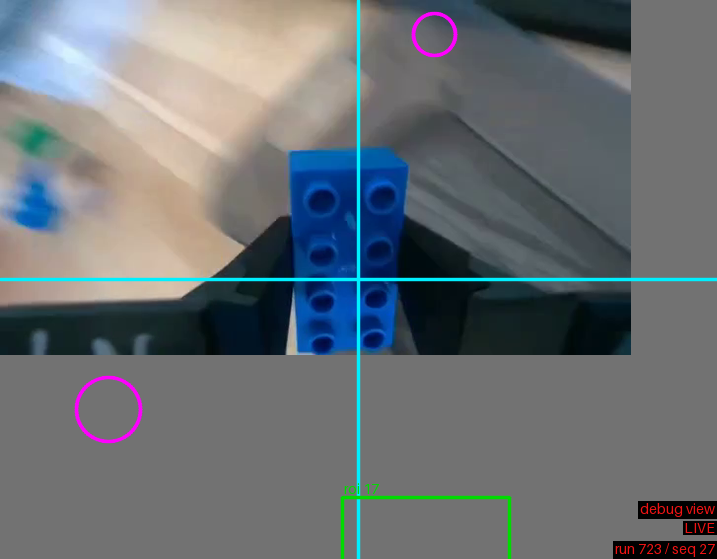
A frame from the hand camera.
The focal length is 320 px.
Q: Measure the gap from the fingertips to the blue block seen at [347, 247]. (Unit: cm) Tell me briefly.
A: That's about 2.1cm.
